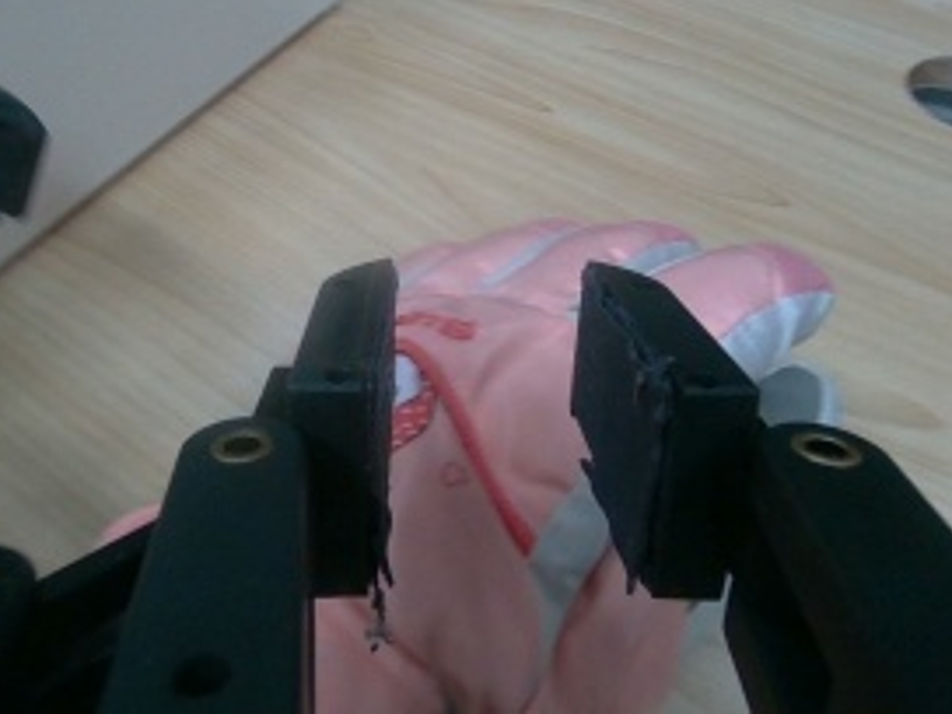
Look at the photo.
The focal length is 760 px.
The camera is twenty-one centimetres above the table.
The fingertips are twelve centimetres off the table.
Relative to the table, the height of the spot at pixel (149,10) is five centimetres.
